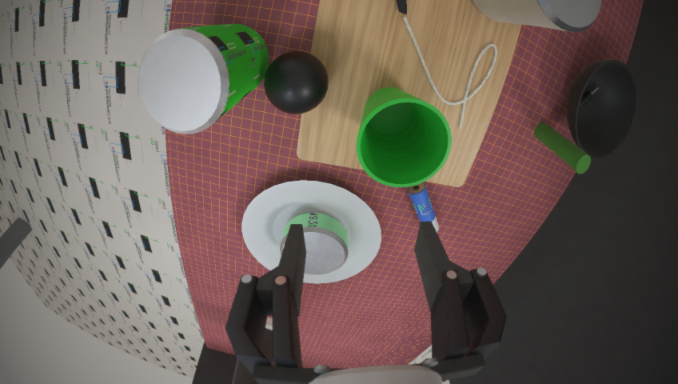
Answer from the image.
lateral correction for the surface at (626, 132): Right.
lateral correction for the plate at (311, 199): Left.
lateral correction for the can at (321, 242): Left.
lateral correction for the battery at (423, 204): Right.
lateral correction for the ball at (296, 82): Left.
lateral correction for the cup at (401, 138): Right.
